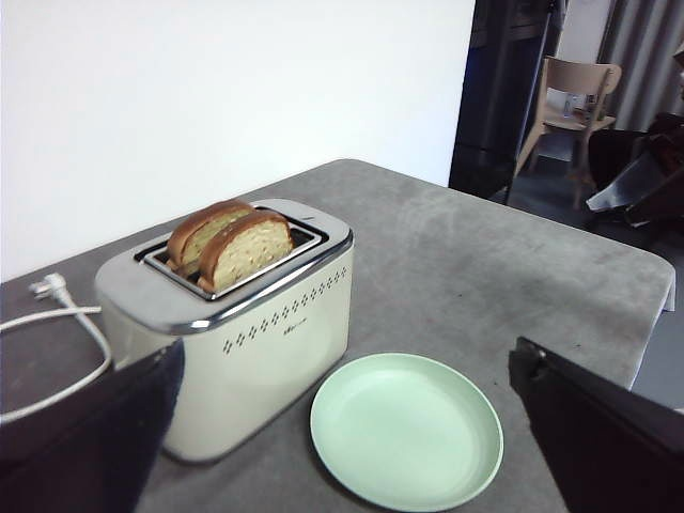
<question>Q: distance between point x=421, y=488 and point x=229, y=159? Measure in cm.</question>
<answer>76.7 centimeters or so.</answer>
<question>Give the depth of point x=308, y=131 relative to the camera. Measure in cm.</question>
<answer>Roughly 118.4 centimeters.</answer>
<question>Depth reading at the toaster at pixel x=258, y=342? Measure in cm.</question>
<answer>It's roughly 44.3 centimeters from the lens.</answer>
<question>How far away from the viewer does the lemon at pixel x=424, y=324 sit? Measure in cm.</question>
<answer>I can't spot any lemon.</answer>
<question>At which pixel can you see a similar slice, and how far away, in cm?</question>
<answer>x=204, y=227, 45.3 centimeters</answer>
